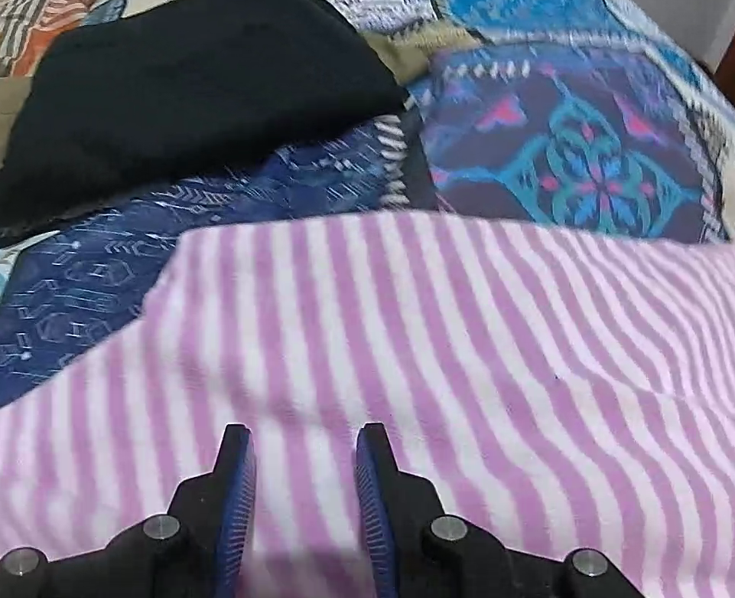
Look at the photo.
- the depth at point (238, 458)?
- Roughly 10.0 cm.
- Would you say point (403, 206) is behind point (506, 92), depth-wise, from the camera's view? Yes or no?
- no
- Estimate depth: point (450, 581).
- Its depth is about 6.7 cm.
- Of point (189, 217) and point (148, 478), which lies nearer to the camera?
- point (148, 478)
